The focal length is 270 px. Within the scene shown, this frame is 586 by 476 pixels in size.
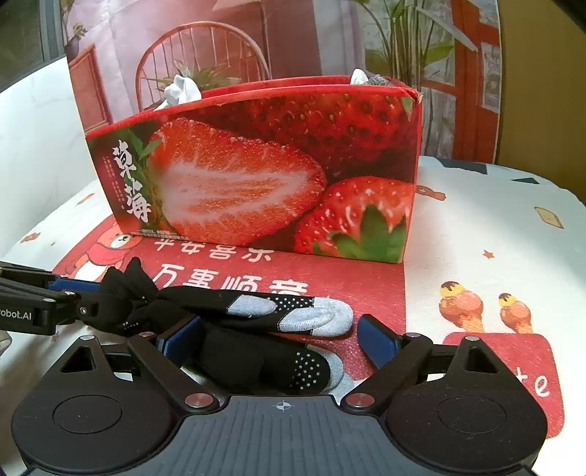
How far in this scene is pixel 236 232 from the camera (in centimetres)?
23.1

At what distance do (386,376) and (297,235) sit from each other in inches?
6.10

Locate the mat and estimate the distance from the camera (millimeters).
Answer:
(366, 286), 190 millimeters

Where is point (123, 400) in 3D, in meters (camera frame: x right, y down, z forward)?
(-0.037, 0.034, 0.050)

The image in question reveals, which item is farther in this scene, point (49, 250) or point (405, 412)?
point (49, 250)

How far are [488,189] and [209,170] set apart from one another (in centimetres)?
34.7

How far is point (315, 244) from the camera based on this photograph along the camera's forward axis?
21.3cm

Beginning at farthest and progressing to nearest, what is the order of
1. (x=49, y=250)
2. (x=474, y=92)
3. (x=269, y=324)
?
(x=474, y=92), (x=49, y=250), (x=269, y=324)

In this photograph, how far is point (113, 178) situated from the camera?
0.239m

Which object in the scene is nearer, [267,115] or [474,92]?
[267,115]

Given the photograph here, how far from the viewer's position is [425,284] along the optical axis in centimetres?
18.1

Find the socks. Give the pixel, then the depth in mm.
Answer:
(256, 322), 146 mm

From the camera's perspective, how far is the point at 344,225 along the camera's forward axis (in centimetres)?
19.3

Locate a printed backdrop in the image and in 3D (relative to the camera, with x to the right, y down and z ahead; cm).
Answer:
[293, 37], at (2.6, -45.6, 43.4)

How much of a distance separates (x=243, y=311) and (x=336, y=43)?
552 millimetres

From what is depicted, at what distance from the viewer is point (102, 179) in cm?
24.6

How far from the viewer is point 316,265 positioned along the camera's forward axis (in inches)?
8.36

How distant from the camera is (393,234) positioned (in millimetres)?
184

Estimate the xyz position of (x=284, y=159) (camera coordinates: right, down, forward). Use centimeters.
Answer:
(0.2, -6.4, 17.5)

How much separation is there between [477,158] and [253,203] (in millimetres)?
542
